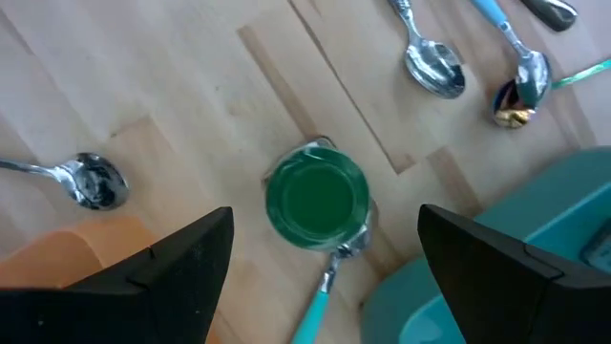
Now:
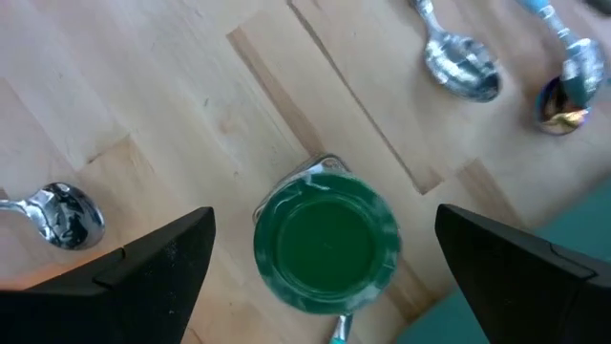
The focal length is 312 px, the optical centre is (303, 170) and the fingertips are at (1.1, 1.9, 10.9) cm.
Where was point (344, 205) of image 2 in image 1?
[334, 170]
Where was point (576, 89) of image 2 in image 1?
[527, 91]
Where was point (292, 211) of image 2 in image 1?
[296, 173]
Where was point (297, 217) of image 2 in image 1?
[299, 178]
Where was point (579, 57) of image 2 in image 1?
[531, 65]
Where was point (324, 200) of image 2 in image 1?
[319, 166]
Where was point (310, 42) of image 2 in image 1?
[309, 41]
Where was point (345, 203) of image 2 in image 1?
[335, 170]
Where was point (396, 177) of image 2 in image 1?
[376, 157]
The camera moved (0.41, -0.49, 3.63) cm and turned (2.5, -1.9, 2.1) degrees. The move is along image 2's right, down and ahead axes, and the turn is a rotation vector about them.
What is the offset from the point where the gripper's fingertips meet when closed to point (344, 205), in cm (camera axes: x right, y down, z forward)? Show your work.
In image 1: (334, 170)
Lens distortion: small
Without the rotation = (334, 170) rotated by (-2.5, 1.9, -2.1) degrees = (345, 182)
Disparity in y = 182 − 205 = -23 px
Pixels from centre = 182 − 170 = 12 px
Depth = (focal length × move down − pixels from centre × move ahead) / disparity = (312 × (-0.49) − 12 × 3.63) / (-23) = (-152.88 − 43.56) / (-23) = -196.44 / (-23) = 8.5 cm
Right of the camera = (x − centre x) × depth / focal length = (344 − 303) × 8.5 / 312 = 1.1 cm
Down from the camera = (y − centre y) × depth / focal length = (205 − 170) × 8.5 / 312 = 1.0 cm
Offset = (right, down, depth) − fingertips = (1.1, 1.0, 8.5) − (1.1, 1.9, 10.9) = (0.0, -0.9, -2.4) cm
Would the fingertips close on that exact spot? maybe
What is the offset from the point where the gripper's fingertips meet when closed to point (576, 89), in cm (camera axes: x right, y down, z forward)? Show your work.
In image 1: (527, 91)
Lens distortion: small
Without the rotation = (527, 91) rotated by (-2.5, 1.9, -2.1) degrees = (538, 95)
Disparity in x = 538 − 576 = -38 px
Pixels from centre = 538 − 303 = 235 px
Depth = (focal length × move right − pixels from centre × move ahead) / disparity = (312 × 0.41 − 235 × 3.63) / (-38) = (127.92 − 853.05) / (-38) = -725.13 / (-38) = 19.1 cm
Right of the camera ≈ 16.9 cm
Down from the camera ≈ -5.0 cm
Offset = (right, down, depth) − fingertips = (16.9, -5.0, 19.1) − (1.1, 1.9, 10.9) = (15.8, -6.9, 8.2) cm
Would the fingertips close on that exact spot? no
